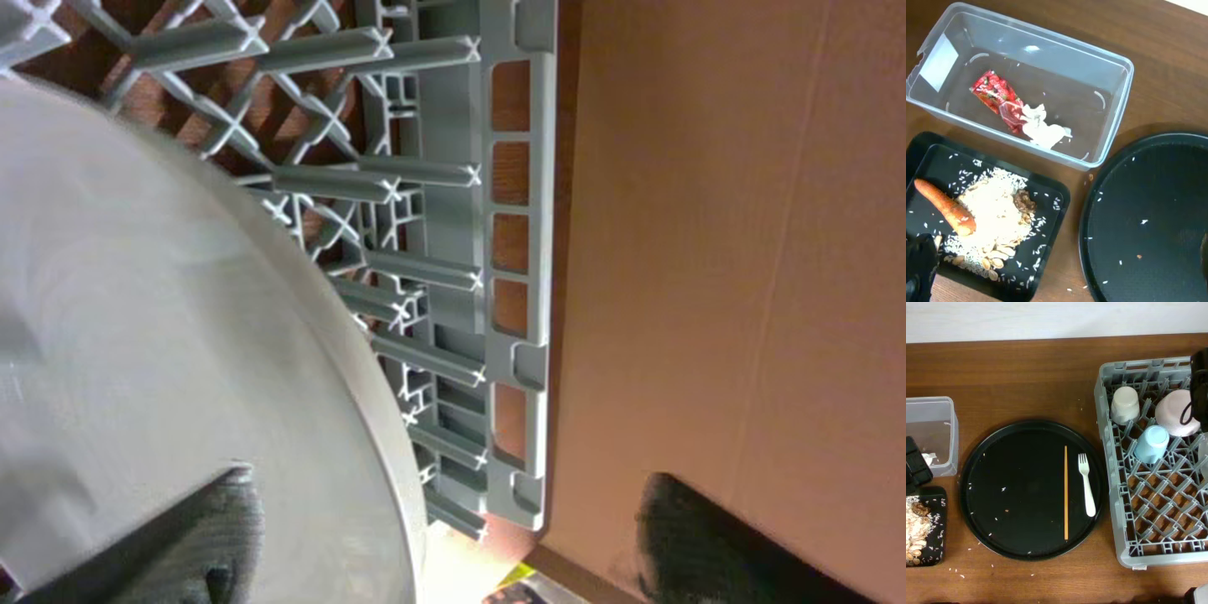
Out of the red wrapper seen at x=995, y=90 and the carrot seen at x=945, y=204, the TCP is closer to the carrot.
